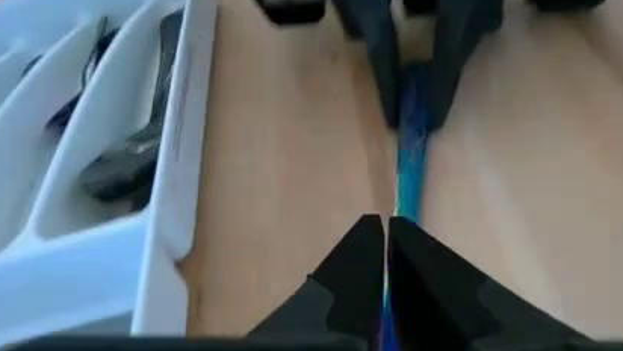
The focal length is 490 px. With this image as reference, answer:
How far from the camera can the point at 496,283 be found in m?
0.073

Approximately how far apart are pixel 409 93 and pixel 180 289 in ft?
0.432

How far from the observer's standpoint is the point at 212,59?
32.9 cm

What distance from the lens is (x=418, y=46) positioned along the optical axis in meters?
0.264

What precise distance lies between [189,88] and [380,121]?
0.331 feet

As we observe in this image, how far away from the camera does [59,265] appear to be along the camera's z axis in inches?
8.09

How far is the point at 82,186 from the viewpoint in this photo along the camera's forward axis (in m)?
0.244

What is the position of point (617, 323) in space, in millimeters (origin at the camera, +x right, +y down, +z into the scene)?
(96, 46, 149)

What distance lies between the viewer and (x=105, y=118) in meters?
0.272

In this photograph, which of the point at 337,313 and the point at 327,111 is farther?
the point at 327,111

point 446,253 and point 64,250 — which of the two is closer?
point 446,253

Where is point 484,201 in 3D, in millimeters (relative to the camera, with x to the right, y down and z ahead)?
(69, 11, 194)

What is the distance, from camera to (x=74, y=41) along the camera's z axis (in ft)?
1.136

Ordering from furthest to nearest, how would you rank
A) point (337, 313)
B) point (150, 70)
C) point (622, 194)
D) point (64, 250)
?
point (150, 70) → point (64, 250) → point (622, 194) → point (337, 313)

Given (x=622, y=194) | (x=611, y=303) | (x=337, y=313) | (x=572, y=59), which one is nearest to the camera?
(x=337, y=313)

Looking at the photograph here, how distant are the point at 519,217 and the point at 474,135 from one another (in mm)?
48

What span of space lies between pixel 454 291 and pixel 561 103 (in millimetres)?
176

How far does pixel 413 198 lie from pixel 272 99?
11.5 cm

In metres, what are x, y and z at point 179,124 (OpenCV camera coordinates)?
(-0.062, -0.024, 0.236)

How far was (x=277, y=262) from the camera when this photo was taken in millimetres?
208

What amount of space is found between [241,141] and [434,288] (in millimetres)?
206

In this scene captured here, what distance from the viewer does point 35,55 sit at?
1.273ft

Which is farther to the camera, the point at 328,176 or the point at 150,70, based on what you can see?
the point at 150,70
